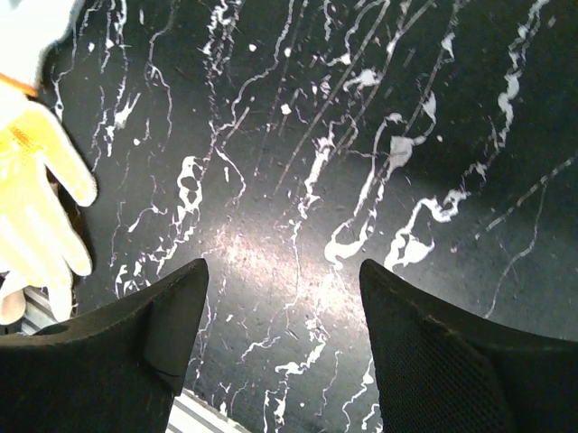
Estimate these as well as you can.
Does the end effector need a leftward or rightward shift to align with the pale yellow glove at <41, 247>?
To bring the tool in line with the pale yellow glove at <41, 247>, nudge it left.
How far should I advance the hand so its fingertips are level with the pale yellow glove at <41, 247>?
Measured along the approach axis, the fingertips are short of the pale yellow glove at <41, 247> by 0.114 metres.
